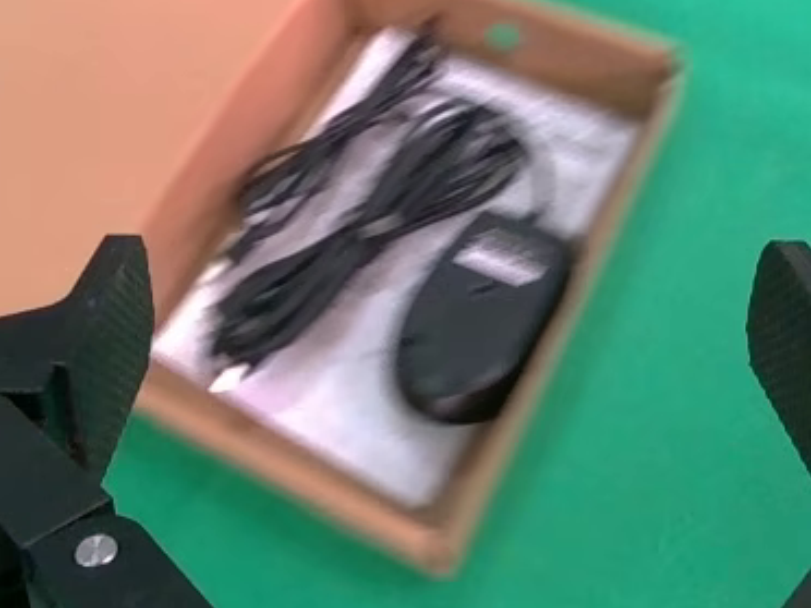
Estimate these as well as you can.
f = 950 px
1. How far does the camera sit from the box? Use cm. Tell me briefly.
About 47.5 cm.
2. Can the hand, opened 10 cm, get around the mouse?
yep
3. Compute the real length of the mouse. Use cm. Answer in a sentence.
It comes to about 9.5 cm.
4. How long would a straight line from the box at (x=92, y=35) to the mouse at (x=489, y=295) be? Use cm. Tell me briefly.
About 24.1 cm apart.
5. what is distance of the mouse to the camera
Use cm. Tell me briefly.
39.5 cm or so.
